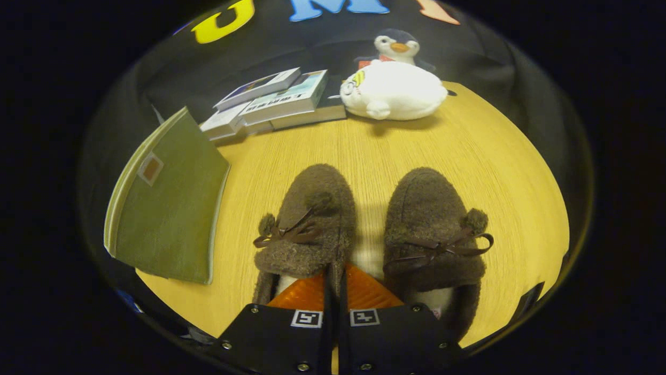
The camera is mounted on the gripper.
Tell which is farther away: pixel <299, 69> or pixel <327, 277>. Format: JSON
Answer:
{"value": "pixel <299, 69>"}
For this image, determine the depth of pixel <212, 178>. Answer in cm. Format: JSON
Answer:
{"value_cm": 25.8}
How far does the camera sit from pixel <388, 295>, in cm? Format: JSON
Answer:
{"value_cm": 8.2}
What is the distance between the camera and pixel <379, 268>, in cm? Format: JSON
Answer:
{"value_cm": 15.4}
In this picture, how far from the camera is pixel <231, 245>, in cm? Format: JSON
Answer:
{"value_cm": 20.7}
